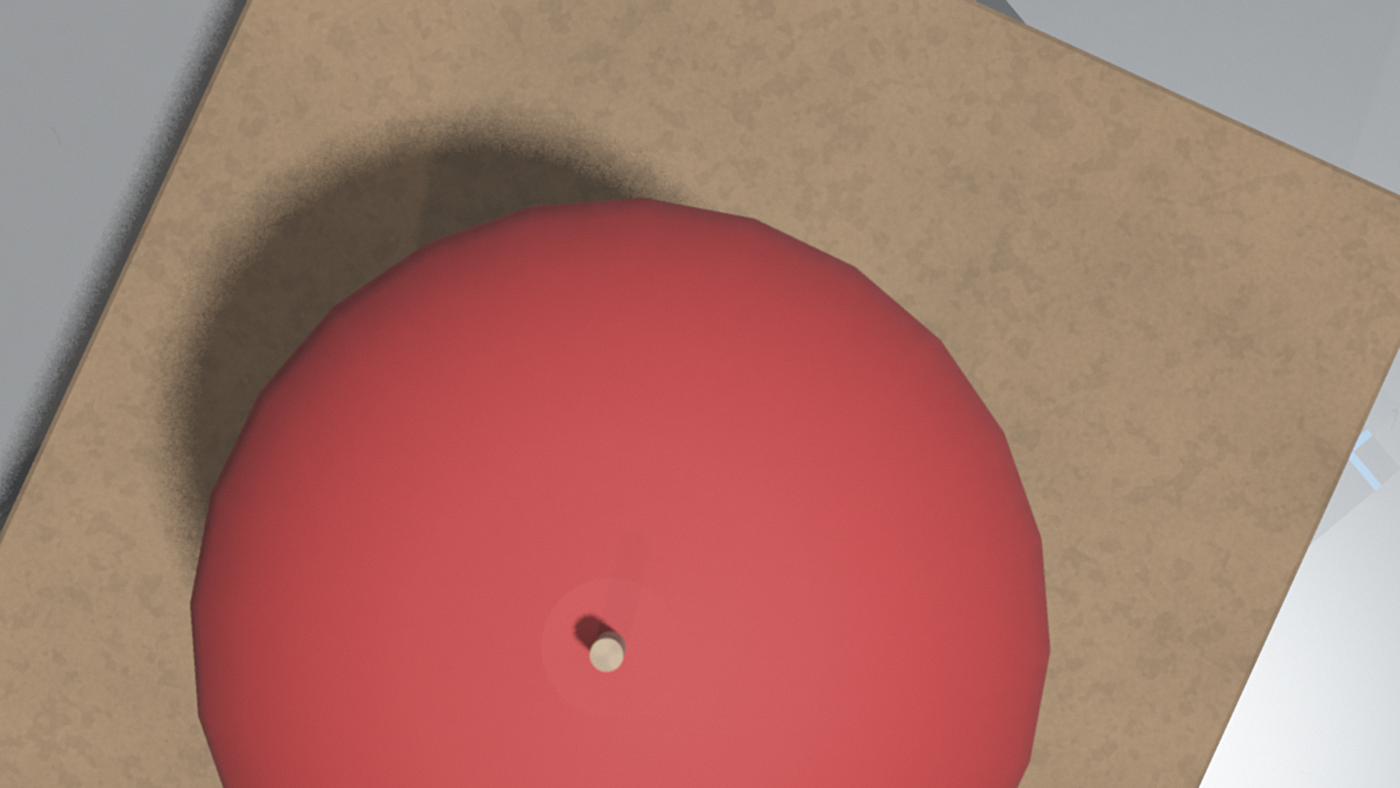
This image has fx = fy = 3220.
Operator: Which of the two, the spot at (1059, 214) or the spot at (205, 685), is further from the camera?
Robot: The spot at (1059, 214).
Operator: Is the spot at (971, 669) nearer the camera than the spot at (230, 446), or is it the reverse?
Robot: The spot at (971, 669).
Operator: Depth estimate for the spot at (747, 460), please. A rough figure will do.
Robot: Roughly 0.26m.
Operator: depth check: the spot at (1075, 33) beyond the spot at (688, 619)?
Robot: Yes.
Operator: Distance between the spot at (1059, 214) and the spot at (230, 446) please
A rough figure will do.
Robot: Roughly 0.12m.
